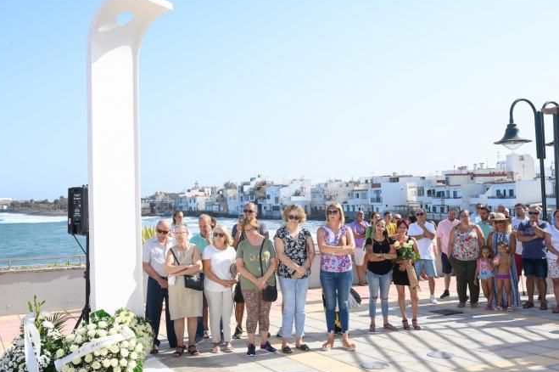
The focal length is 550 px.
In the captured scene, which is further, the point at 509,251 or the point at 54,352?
the point at 509,251

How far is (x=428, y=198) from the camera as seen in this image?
78.9 m

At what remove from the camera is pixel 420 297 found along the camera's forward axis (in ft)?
33.0

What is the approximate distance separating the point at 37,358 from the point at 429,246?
6.81 meters

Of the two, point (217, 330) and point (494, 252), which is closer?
point (217, 330)

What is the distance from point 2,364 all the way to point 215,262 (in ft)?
7.84

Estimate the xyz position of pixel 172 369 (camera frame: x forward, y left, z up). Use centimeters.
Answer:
(581, 113, -192)

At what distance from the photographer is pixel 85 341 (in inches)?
207

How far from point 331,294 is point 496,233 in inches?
142

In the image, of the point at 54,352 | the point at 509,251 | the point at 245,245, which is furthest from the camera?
the point at 509,251

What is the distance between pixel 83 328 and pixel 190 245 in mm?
1529

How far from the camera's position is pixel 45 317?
5.68 meters

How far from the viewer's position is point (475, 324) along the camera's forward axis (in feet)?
25.2

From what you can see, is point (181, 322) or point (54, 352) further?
point (181, 322)

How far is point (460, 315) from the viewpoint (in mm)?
8355

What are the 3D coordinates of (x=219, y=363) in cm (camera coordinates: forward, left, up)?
(596, 65, -192)

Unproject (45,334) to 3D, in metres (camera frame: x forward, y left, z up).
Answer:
(5.50, 2.35, -1.49)

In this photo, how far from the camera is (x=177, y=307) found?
6307 millimetres

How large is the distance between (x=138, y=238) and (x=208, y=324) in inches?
84.7

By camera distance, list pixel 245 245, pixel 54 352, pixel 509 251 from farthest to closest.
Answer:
pixel 509 251
pixel 245 245
pixel 54 352

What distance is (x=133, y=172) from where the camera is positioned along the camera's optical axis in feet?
19.8

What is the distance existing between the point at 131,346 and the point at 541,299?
653 cm

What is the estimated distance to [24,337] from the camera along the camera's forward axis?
5.40m
